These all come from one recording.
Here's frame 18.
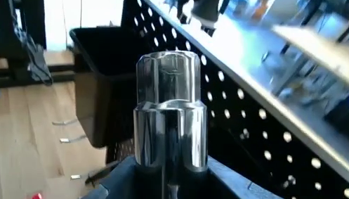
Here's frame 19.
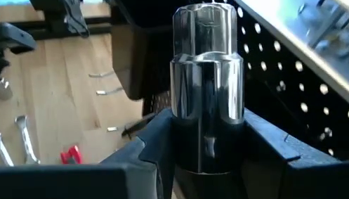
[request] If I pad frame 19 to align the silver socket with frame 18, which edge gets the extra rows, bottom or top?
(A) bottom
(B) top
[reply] B
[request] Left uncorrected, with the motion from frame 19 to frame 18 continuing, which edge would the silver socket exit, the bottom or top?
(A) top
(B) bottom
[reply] B
